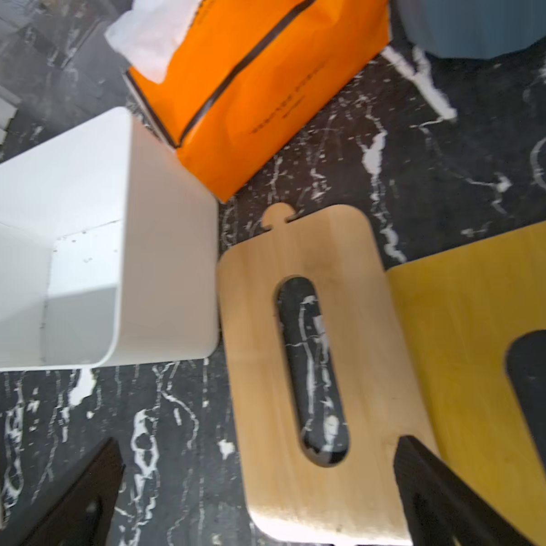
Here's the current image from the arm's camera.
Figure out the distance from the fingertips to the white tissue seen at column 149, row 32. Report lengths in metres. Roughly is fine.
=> 0.23 m
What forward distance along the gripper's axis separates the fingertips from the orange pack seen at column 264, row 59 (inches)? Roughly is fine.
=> 6 in
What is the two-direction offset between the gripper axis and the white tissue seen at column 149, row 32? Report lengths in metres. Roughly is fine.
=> left: 0.07 m / up: 0.13 m
